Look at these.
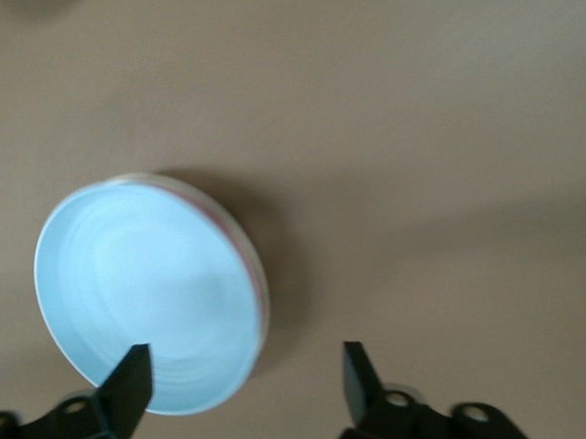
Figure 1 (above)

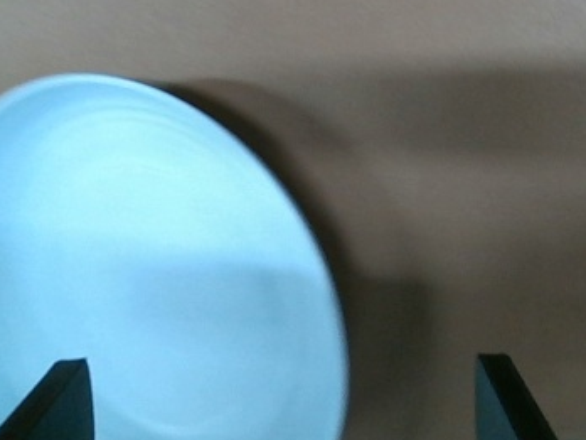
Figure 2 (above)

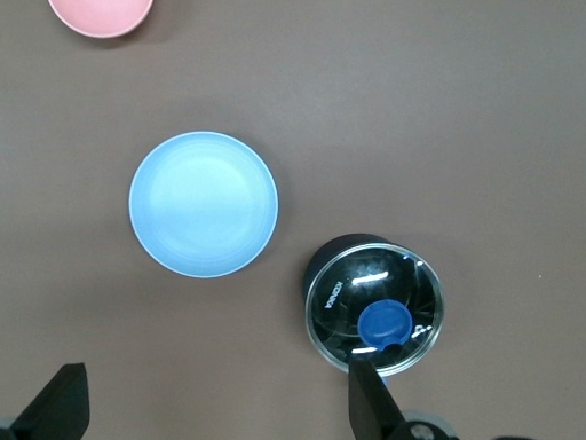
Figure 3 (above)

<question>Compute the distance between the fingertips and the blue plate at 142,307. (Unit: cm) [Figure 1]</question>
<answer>17.0 cm</answer>
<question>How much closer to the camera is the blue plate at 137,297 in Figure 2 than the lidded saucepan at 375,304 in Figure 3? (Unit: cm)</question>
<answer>23.2 cm</answer>
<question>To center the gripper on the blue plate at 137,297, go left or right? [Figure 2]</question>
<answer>Left</answer>
